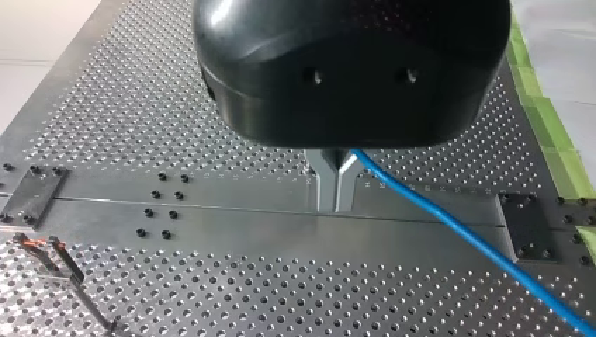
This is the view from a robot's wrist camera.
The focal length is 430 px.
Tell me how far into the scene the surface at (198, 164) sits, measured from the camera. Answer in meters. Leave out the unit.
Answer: 0.592
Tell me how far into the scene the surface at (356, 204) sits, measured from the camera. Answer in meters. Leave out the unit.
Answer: 0.554
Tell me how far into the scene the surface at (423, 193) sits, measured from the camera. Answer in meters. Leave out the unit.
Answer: 0.567
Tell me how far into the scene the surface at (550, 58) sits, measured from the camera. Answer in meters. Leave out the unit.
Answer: 0.779
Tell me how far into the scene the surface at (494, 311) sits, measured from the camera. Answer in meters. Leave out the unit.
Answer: 0.464
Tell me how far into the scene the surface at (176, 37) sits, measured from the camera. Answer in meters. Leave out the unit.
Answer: 0.798
